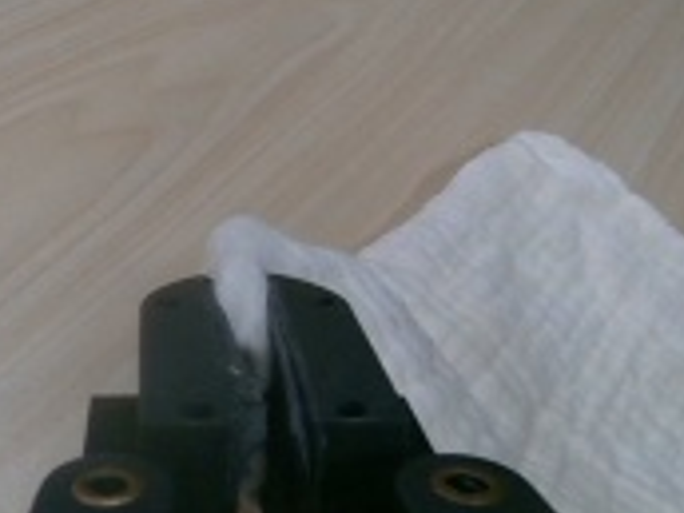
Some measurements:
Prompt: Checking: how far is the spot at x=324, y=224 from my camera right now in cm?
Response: 26.7

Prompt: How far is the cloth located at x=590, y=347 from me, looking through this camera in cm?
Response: 28.4

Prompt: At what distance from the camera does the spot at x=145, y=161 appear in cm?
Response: 25.0

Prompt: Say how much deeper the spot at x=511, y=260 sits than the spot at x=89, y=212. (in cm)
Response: 6.3

